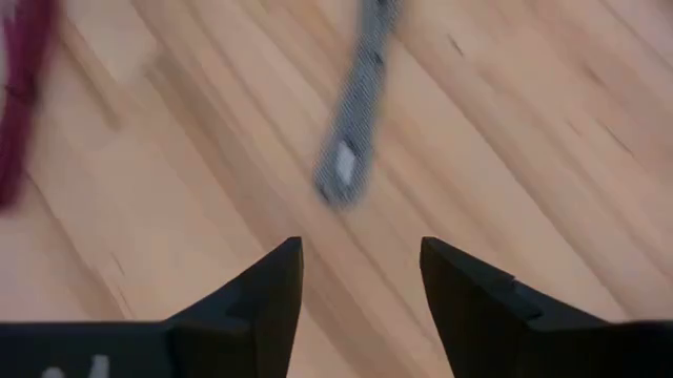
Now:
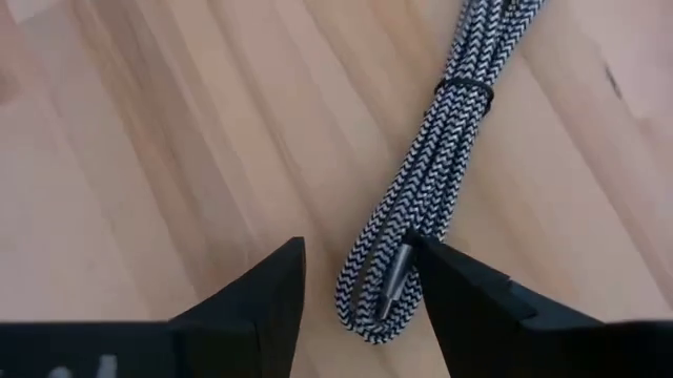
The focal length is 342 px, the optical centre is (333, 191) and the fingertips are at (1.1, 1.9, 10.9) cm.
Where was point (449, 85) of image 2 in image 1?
[356, 59]
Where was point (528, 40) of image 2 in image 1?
[402, 28]
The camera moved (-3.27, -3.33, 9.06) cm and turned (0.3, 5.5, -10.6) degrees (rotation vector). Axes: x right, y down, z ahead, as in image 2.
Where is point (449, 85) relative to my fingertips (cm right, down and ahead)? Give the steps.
In image 1: (356, 59)
Lens distortion: small
With the camera's turn undone = (356, 59) rotated by (-0.3, -5.5, 10.6) degrees = (347, 65)
Shift in x = 347 - 449 = -102 px
Pixels from centre = 347 - 333 = 14 px
Depth = (focal length * move right - pixels from centre * move ahead) / shift = (342 * (-3.27) - 14 * 9.06) / (-102) = (-1118.34 - 126.84) / (-102) = -1245.18 / (-102) = 12.2 cm
Right of the camera = (x - centre x) * depth / focal length = (449 - 333) * 12.2 / 342 = 4.1 cm
Down from the camera = (y - centre y) * depth / focal length = (85 - 191) * 12.2 / 342 = -3.8 cm
From the fingertips = (right, down, depth) - fingertips = (4.1, -3.8, 12.2) - (1.1, 1.9, 10.9) = (3.0, -5.7, 1.3) cm
If I closed now, would that point be between the fingertips? no
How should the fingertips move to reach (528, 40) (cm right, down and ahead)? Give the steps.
In image 1: (402, 28)
Lens distortion: small
With the camera's turn undone = (402, 28) rotated by (-0.3, -5.5, 10.6) degrees = (396, 45)
Shift in x = 396 - 528 = -132 px
Pixels from centre = 396 - 333 = 63 px
Depth = (focal length * move right - pixels from centre * move ahead) / shift = (342 * (-3.27) - 63 * 9.06) / (-132) = (-1118.34 - 570.78) / (-132) = -1689.12 / (-132) = 12.8 cm
Right of the camera = (x - centre x) * depth / focal length = (528 - 333) * 12.8 / 342 = 7.3 cm
Down from the camera = (y - centre y) * depth / focal length = (40 - 191) * 12.8 / 342 = -5.7 cm
From the fingertips = (right, down, depth) - fingertips = (7.3, -5.7, 12.8) - (1.1, 1.9, 10.9) = (6.2, -7.6, 1.9) cm
If I closed now, would that point be between the fingertips? no
